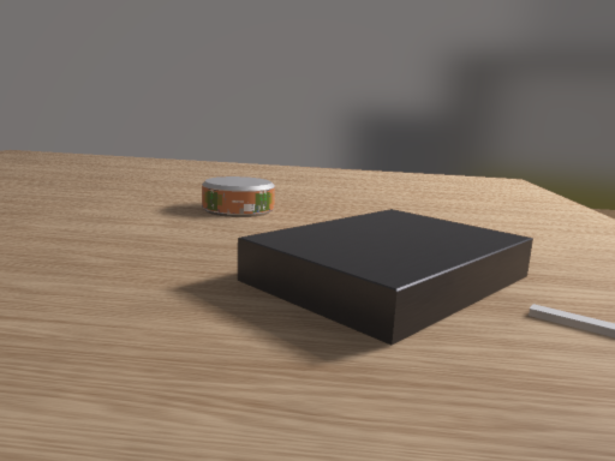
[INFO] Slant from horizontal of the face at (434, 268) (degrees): 2
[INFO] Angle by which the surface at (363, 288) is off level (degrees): 90
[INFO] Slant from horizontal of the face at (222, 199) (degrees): 90
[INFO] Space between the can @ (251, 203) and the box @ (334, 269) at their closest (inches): 6.1
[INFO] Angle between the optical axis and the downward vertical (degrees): 76
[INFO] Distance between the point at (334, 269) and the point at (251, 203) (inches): 11.3
